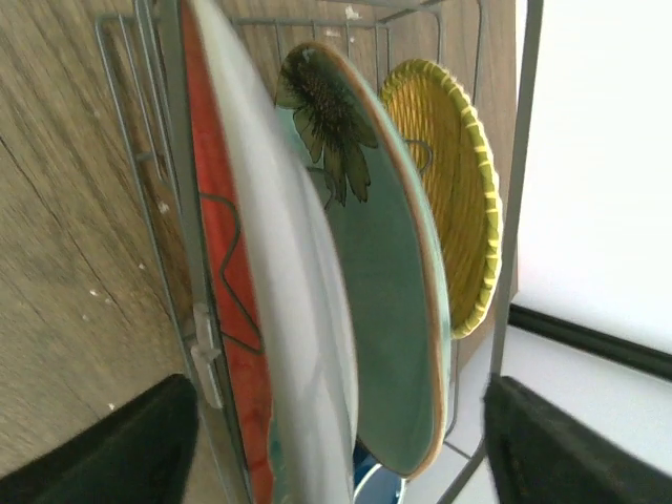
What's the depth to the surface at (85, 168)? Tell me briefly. The depth is 19.9 cm.
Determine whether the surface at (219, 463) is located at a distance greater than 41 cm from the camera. Nope.
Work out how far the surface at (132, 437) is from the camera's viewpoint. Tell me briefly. I'd estimate 7.3 cm.
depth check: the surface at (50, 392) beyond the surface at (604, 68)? Nope.
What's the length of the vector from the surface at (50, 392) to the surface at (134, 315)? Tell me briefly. I'd say 5.4 cm.
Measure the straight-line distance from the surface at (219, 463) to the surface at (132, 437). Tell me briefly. Approximately 26.8 cm.
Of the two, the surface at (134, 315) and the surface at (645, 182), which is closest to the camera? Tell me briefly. Looks like the surface at (134, 315).
